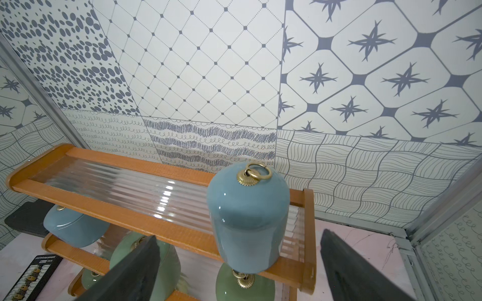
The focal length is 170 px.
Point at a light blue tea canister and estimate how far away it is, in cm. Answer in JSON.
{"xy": [248, 190], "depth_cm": 13.7}
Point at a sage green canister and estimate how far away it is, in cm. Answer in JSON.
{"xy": [168, 277], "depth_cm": 25.3}
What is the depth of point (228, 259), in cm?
16.1
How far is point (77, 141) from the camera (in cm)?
69.0
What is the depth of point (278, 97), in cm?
36.6
